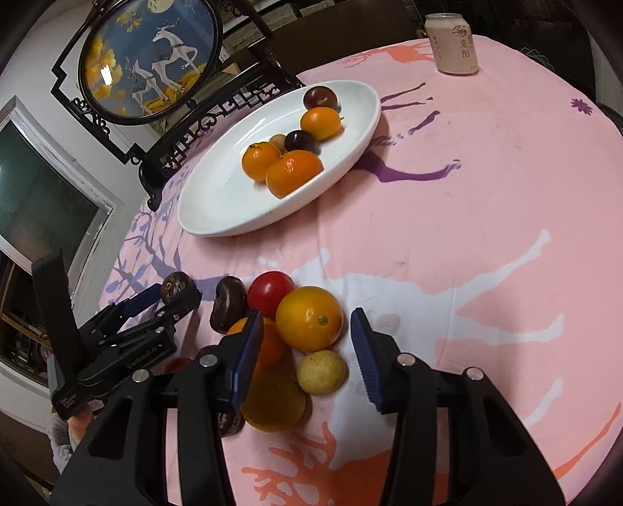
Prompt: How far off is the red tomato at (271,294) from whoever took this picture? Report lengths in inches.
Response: 5.6 inches

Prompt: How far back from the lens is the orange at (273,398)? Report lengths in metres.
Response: 0.101 metres

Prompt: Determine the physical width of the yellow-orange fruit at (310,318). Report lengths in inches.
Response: 1.4 inches

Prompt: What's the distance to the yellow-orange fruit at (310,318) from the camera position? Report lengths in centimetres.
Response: 11.2 centimetres

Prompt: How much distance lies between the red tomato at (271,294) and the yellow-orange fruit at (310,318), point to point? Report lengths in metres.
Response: 0.038 metres

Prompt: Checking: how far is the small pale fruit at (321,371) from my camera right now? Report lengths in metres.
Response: 0.106 metres

